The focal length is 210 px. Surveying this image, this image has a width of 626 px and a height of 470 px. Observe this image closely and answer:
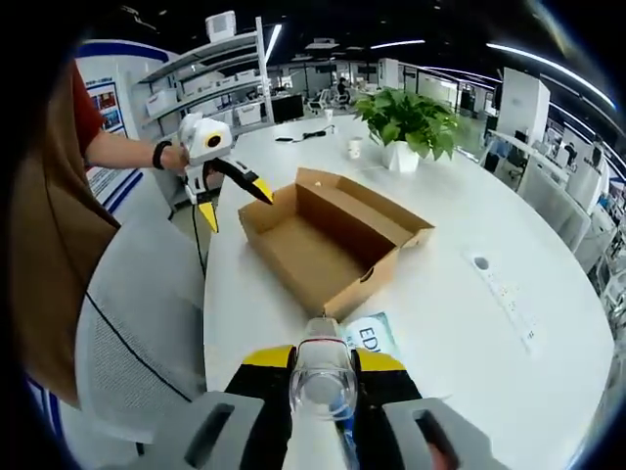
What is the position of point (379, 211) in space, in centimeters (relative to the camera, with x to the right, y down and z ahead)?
(13.8, -10.1, 48.9)

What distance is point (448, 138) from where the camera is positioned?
1.556ft

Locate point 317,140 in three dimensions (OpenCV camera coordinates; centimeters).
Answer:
(-3.0, -59.2, 97.4)

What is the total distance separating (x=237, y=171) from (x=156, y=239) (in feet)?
0.765

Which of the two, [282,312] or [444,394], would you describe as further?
[282,312]

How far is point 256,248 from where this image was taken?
427 mm

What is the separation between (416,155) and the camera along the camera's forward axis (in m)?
0.609

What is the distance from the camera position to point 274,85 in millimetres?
4387

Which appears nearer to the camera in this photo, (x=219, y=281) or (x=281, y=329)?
(x=281, y=329)

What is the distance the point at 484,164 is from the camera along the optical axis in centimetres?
264.1

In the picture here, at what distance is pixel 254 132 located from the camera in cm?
132.3

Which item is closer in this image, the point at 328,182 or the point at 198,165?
the point at 198,165

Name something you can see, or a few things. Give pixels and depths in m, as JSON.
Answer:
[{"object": "pack", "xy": [370, 334], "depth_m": 0.242}]

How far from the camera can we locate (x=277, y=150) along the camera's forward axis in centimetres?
91.8

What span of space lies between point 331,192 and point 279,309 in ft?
1.060

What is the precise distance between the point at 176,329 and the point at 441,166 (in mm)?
1016

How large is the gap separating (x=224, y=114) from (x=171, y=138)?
0.651 meters

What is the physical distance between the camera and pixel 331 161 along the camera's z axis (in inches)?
29.95
